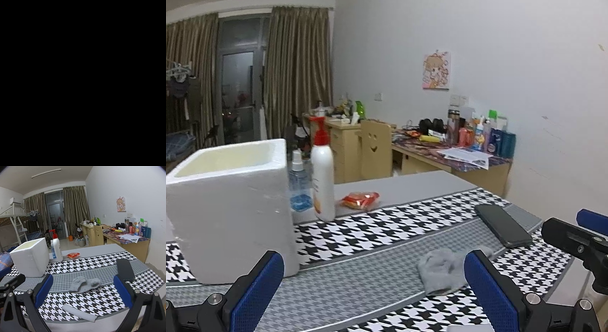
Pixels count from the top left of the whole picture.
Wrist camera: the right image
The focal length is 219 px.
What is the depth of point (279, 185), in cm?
22.6
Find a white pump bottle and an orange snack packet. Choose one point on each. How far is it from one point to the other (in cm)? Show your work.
White pump bottle: at (323, 172), depth ≈ 38.5 cm
Orange snack packet: at (360, 199), depth ≈ 47.4 cm
Offset in the image plane ≈ 8.2 cm
Depth offset = 47.4 - 38.5 = 8.9 cm
Straight-line distance = sqrt(offset in the image plane^2 + depth offset^2) = sqrt(8.2^2 + 8.9^2) = 12.1 cm
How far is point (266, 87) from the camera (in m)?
3.067
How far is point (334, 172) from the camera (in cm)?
226.2
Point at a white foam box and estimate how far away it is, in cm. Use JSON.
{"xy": [230, 204], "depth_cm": 20.8}
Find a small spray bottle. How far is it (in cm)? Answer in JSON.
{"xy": [299, 182], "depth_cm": 43.9}
